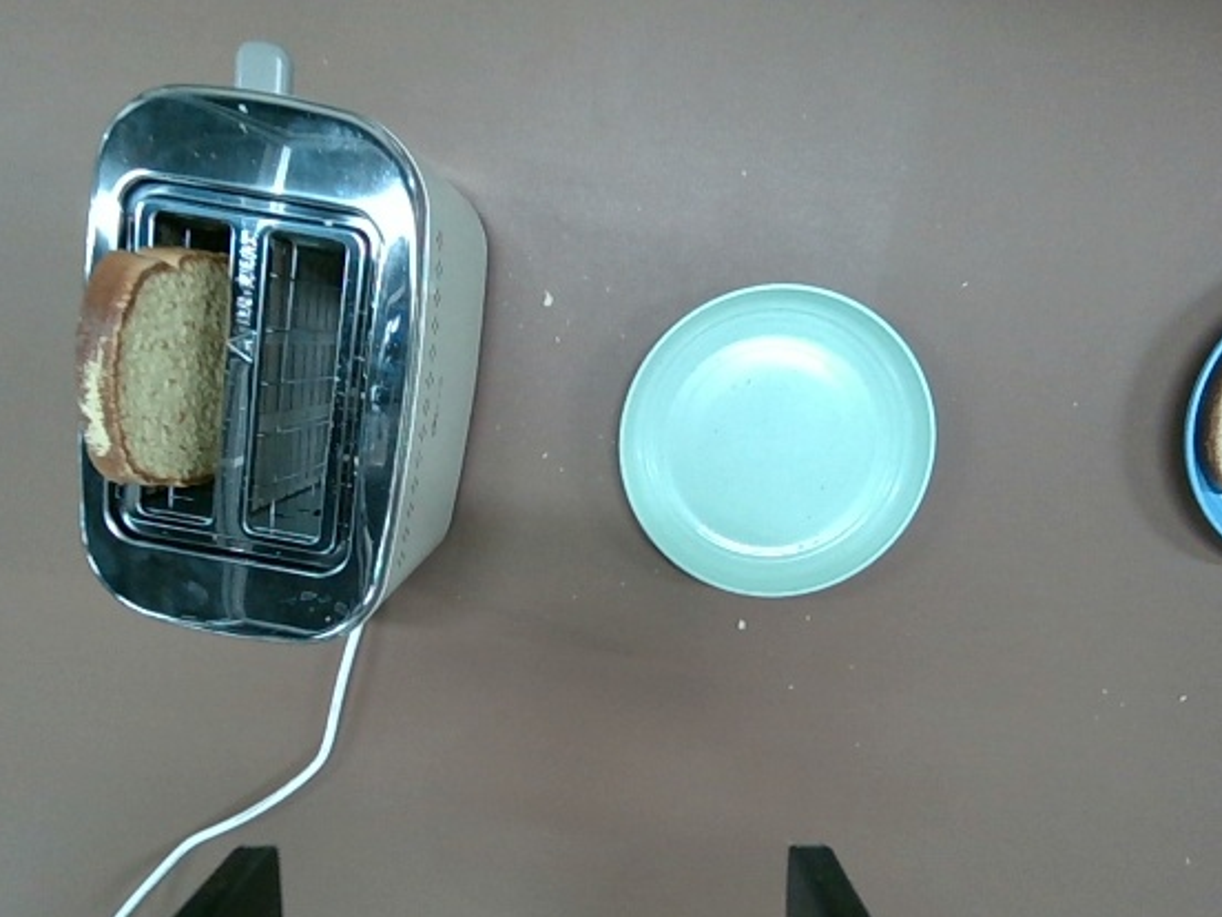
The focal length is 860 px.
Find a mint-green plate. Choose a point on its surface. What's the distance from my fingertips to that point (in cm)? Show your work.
Where the fingertips would meet: at (537, 863), depth ≈ 16.4 cm
Mint-green plate: at (775, 437), depth ≈ 55.9 cm
Ahead = object depth - fingertip depth = 55.9 - 16.4 = 39.5 cm
Right of the fingertips ≈ 13.0 cm
Down from the fingertips ≈ -12.8 cm
Straight-line distance = √(ahead² + right² + down²) = √(39.5² + 13.0² + (-12.8)²) = 43.5 cm
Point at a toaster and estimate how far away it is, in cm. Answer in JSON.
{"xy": [275, 364], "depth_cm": 40.2}
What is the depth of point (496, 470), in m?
0.58
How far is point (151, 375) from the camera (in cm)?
36.5
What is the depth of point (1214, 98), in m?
0.51
